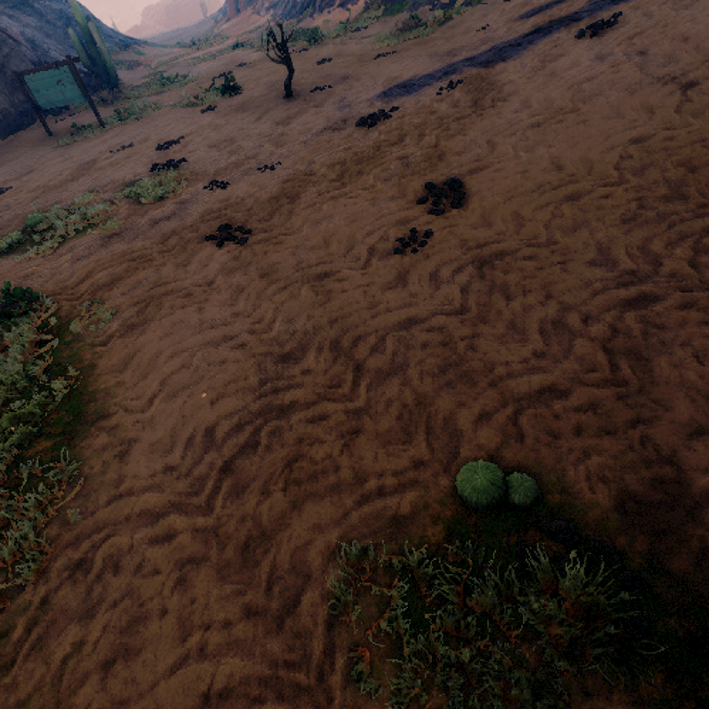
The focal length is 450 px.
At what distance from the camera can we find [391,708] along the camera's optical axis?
2.26 m

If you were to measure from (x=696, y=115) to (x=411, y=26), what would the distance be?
13144mm

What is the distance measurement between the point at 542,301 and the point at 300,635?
3316 mm

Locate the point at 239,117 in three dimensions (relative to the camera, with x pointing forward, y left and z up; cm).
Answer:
(1177, 315, 648)

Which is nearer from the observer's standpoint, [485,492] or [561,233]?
[485,492]

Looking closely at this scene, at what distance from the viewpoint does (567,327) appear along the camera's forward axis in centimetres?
398

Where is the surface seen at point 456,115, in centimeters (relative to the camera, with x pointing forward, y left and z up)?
(765, -173, 410)

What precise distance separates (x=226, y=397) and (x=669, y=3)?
9.74 meters

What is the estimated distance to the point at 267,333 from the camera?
470cm

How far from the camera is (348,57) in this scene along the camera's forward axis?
14909 millimetres

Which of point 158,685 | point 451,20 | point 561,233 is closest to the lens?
point 158,685

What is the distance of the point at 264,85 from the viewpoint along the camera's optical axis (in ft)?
47.0

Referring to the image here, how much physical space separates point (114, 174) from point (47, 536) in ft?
31.2

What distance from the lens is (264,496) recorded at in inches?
130

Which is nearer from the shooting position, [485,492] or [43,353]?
[485,492]

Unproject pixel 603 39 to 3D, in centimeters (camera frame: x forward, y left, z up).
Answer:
(781, -428, 547)

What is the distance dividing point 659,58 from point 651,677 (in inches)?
314

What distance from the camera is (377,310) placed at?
462 cm

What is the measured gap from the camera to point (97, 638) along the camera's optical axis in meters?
2.79

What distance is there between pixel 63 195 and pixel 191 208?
15.0 feet

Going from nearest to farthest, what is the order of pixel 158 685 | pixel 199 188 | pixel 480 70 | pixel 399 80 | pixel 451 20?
1. pixel 158 685
2. pixel 199 188
3. pixel 480 70
4. pixel 399 80
5. pixel 451 20

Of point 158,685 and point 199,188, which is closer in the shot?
point 158,685

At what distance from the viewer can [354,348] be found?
4.24 metres
